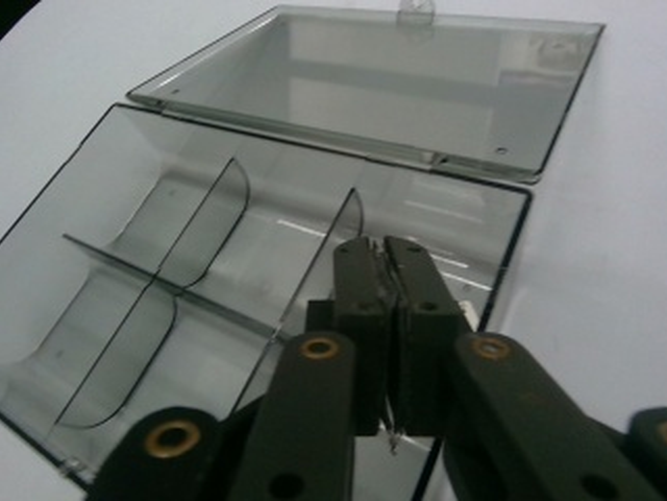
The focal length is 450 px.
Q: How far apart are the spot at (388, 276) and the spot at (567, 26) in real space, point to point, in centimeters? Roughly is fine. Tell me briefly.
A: A string stretched from the spot at (388, 276) to the spot at (567, 26) would measure 19 centimeters.
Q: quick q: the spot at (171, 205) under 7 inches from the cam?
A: No.
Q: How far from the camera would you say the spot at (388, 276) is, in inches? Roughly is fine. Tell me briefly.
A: From the viewpoint of this photo, the spot at (388, 276) is 4 inches away.
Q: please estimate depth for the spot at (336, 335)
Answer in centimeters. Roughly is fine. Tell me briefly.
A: The spot at (336, 335) lies at roughly 8 centimeters from the camera.
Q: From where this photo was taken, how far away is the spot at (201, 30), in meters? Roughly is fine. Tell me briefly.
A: From the viewpoint of this photo, the spot at (201, 30) is 0.31 meters away.
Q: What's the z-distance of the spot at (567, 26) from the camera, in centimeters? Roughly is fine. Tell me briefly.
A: From where the picture was taken, the spot at (567, 26) is about 21 centimeters away.
